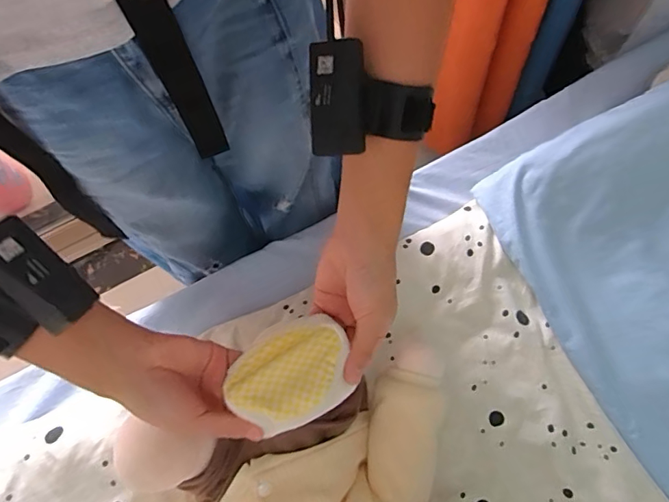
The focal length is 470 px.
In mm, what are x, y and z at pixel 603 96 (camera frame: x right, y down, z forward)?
(388, -223, 680)

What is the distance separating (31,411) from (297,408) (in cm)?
47.5

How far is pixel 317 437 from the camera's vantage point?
423mm

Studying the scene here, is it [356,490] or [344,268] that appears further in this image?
[356,490]

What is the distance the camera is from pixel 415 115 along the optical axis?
12.34 inches

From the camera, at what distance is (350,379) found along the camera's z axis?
14.12 inches

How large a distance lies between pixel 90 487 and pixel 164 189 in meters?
0.341

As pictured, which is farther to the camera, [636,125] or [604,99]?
[604,99]

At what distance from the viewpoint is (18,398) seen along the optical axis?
0.631m

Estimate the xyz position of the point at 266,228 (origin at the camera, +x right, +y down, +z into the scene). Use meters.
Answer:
(-0.118, -0.039, 0.814)

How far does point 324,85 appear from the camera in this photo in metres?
0.289

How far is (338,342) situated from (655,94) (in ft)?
1.625

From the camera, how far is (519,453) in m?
0.512

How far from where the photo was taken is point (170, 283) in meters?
0.914

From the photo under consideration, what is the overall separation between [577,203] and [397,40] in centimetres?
36.3

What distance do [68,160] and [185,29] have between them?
184mm

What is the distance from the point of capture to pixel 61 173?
1.556 feet

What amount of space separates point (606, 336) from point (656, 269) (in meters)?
0.095

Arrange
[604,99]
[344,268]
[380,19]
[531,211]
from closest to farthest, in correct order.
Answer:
1. [380,19]
2. [344,268]
3. [531,211]
4. [604,99]

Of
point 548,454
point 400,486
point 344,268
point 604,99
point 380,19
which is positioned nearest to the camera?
point 380,19

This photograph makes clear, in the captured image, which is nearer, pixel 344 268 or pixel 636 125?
pixel 344 268

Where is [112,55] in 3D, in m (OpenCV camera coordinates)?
(-0.171, -0.151, 0.366)

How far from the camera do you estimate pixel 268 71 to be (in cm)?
47.3
